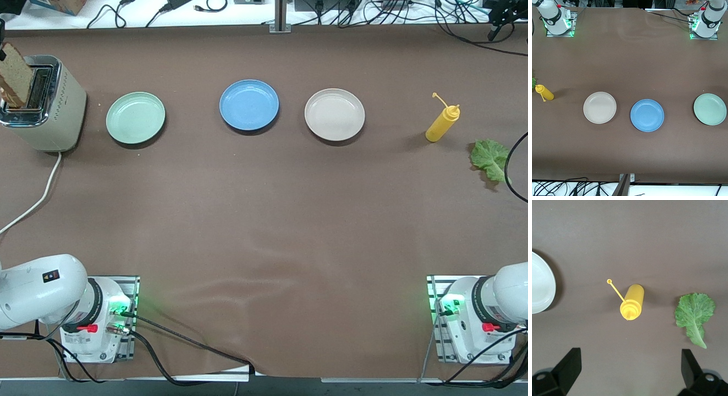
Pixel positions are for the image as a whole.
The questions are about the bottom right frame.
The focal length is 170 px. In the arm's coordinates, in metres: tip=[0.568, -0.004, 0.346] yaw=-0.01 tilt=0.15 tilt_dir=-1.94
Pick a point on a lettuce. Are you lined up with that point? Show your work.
Lettuce: at (694, 314)
Spot straight below the gripper: (645, 281)
Error right in the picture ≈ 0.142 m
Error up in the picture ≈ -0.096 m
Picture right, in the arm's axes = (cos(yaw), sin(yaw)) = (cos(-0.01), sin(-0.01)) = (1.000, -0.010)
Picture up, in the arm's axes = (-sin(yaw), cos(yaw)) = (0.010, 1.000)
Move = error right × picture right + error up × picture up = 0.142 × (1.000, -0.010) + (-0.096) × (0.010, 1.000) = (0.141, -0.097) m
Goal = tip + move = (0.568, -0.004) + (0.141, -0.097) = (0.709, -0.101) m
Distance to move = √(0.141² + (-0.097)²) = 0.171 m
Lined up (within 0.02 m)? 0.171 ≥ 0.02, so no
